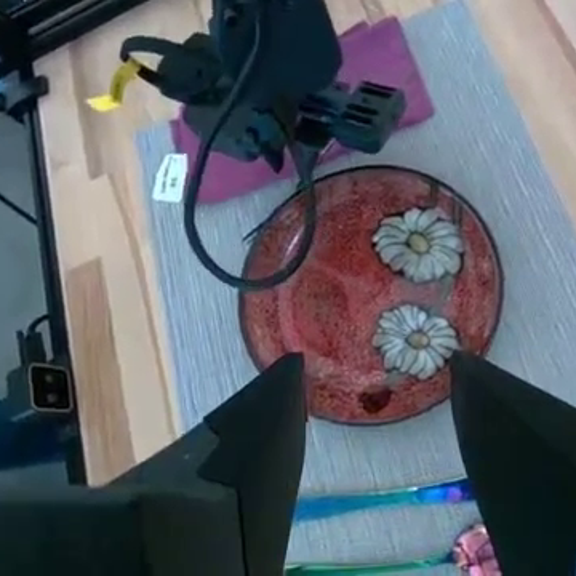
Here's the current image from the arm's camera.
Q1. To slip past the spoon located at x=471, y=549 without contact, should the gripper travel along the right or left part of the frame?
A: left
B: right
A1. A

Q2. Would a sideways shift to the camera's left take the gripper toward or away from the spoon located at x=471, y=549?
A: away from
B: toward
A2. A

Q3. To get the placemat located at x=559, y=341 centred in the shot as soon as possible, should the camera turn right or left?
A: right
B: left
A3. A

